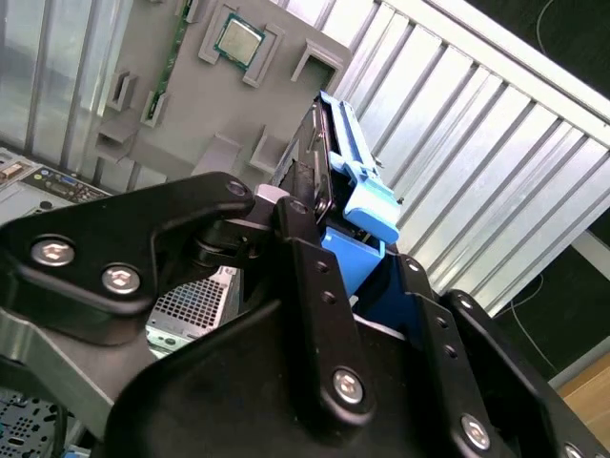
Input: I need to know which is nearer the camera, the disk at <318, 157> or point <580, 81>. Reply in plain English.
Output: When the disk at <318, 157> and point <580, 81> are compared by distance to the camera, the closer is the disk at <318, 157>.
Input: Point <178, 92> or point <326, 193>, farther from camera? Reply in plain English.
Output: Of point <178, 92> and point <326, 193>, the one sitting further away is point <178, 92>.
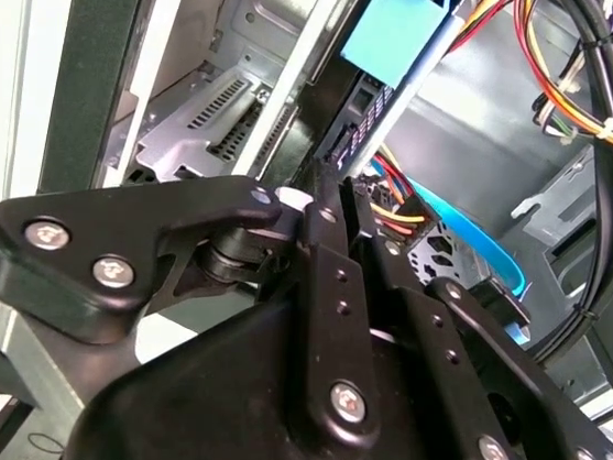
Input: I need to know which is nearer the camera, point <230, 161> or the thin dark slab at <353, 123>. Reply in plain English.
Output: When point <230, 161> and the thin dark slab at <353, 123> are compared by distance to the camera, the closer is the thin dark slab at <353, 123>.
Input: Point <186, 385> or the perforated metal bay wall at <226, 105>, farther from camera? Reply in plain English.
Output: Of point <186, 385> and the perforated metal bay wall at <226, 105>, the one sitting further away is the perforated metal bay wall at <226, 105>.
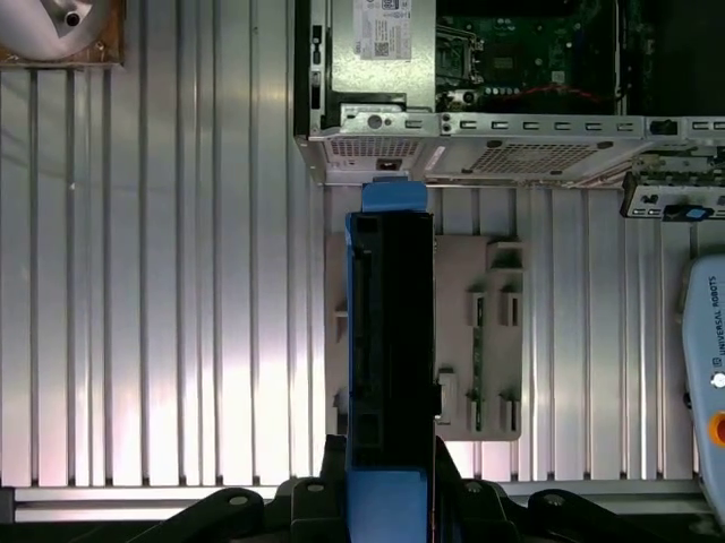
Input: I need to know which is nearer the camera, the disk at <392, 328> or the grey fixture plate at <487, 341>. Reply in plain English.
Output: When the disk at <392, 328> and the grey fixture plate at <487, 341> are compared by distance to the camera, the closer is the disk.
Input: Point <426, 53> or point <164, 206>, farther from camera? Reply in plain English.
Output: Of point <426, 53> and point <164, 206>, the one sitting further away is point <164, 206>.
